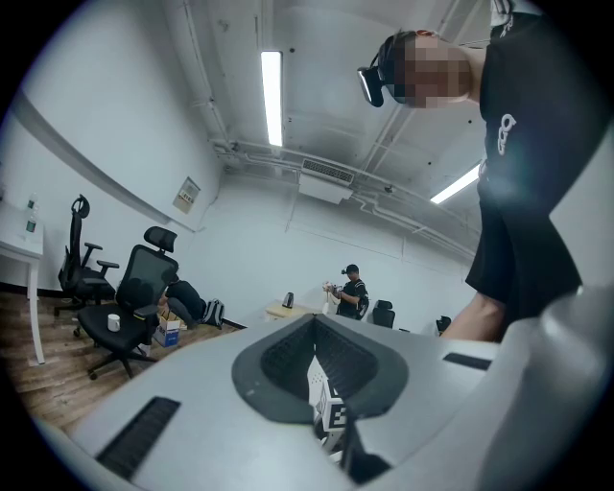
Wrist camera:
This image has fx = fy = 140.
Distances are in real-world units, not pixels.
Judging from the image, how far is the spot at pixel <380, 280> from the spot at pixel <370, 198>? 1.67 m
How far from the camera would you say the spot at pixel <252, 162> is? 2.72 m
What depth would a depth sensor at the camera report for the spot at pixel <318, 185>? 2.54 m
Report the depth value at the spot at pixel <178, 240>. 2.18 m
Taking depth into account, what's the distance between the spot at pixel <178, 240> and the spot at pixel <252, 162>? 2.15 m
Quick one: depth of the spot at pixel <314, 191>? 2.74 m
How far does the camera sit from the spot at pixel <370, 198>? 2.57 m
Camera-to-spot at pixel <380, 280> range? 2.80 m
